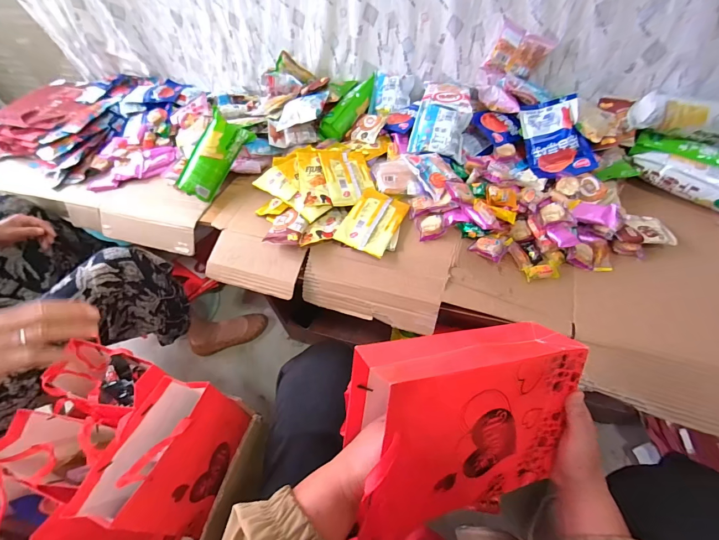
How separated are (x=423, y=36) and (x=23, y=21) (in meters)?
1.50

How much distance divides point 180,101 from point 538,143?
41.07 inches

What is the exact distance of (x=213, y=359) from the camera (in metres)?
1.13

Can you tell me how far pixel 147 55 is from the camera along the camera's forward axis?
3.574 feet

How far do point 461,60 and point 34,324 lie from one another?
937 mm

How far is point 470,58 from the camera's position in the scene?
0.80 meters

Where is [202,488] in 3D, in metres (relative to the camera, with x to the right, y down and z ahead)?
(-0.247, 0.344, 0.531)

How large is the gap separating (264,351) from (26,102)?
1.18m

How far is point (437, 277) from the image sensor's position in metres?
0.61

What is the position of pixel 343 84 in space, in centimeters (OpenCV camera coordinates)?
(-4.2, -49.4, 89.9)

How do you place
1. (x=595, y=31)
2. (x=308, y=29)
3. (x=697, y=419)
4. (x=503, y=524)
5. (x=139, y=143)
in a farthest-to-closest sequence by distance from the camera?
(x=139, y=143)
(x=308, y=29)
(x=503, y=524)
(x=595, y=31)
(x=697, y=419)

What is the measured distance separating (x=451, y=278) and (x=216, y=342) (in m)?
0.79

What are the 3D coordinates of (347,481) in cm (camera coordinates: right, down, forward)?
(-1.2, 20.0, 32.0)

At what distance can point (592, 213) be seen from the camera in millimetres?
634

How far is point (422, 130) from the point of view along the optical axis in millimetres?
752

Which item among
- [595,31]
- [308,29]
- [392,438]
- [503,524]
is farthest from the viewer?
[308,29]

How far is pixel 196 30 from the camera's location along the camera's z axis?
3.212 ft

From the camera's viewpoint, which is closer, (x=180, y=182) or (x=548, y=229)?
(x=548, y=229)

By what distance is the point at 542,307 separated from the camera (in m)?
0.59

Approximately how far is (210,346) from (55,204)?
0.62m

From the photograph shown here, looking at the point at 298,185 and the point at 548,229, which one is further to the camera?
the point at 298,185

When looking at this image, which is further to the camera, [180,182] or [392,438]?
[180,182]

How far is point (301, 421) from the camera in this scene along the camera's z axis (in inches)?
19.89
